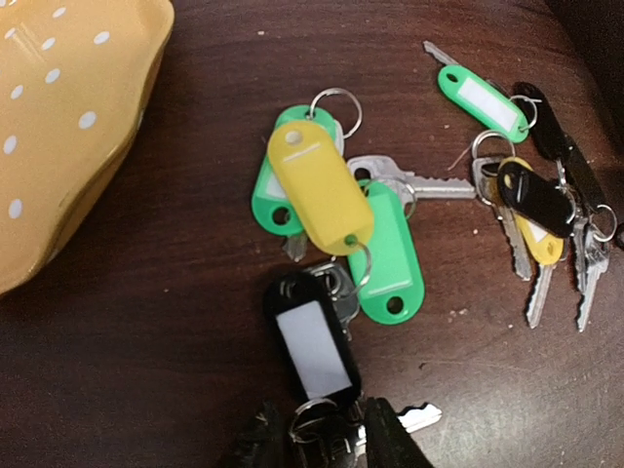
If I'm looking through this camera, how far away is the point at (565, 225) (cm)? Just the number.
11.7
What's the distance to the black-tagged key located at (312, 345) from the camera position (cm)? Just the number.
9.9
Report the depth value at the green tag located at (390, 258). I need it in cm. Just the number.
10.6
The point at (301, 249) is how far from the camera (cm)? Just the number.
10.6
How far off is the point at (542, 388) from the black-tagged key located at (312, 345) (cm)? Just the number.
10.4
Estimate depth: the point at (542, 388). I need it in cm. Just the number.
11.0
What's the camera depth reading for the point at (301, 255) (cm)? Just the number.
10.6
